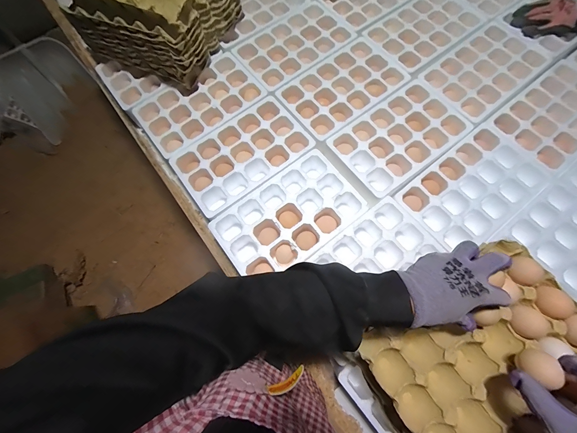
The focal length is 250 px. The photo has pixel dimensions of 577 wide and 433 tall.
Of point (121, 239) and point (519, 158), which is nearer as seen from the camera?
point (519, 158)

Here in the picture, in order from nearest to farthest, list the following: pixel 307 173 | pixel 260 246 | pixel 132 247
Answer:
pixel 260 246 < pixel 307 173 < pixel 132 247

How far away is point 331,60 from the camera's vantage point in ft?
2.16

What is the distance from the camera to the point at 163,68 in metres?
0.61

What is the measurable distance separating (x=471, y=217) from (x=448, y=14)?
60.1 centimetres

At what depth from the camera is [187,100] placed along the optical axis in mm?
641

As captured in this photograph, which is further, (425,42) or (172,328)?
(425,42)

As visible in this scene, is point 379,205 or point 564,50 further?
point 564,50

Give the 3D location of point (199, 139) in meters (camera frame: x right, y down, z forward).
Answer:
(-0.211, -0.181, 0.603)

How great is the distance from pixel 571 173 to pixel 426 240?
0.37 m

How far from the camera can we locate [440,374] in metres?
0.35

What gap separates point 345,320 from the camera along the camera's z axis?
277 mm

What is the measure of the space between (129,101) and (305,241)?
1.850 feet

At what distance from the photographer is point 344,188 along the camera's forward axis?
0.55 m

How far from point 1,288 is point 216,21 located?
5.553 ft

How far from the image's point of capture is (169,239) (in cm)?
147.5

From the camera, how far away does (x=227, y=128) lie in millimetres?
611

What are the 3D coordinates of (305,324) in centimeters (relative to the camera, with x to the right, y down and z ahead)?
(1.9, 11.8, 27.9)

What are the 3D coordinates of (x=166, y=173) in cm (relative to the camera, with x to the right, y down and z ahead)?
(-30.8, -10.9, 64.1)

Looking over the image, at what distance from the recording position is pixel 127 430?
150mm

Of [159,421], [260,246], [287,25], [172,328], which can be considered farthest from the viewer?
[287,25]

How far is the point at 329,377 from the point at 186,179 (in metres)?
0.51

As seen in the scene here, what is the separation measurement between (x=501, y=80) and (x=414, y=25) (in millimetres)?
268
